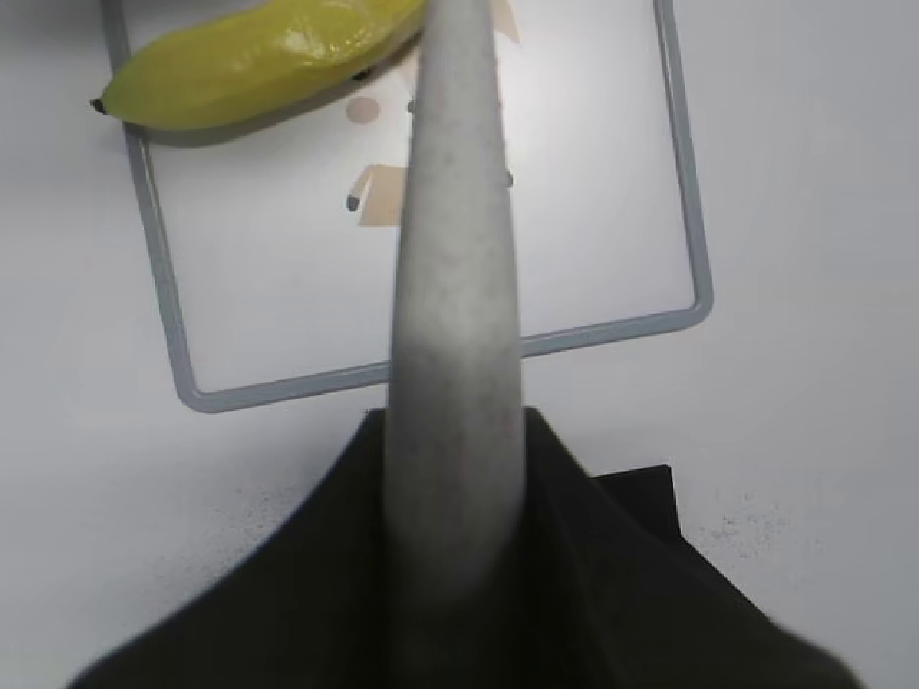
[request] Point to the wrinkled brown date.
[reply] no wrinkled brown date in this image
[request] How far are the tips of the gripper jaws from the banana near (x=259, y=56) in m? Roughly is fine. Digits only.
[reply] 0.19
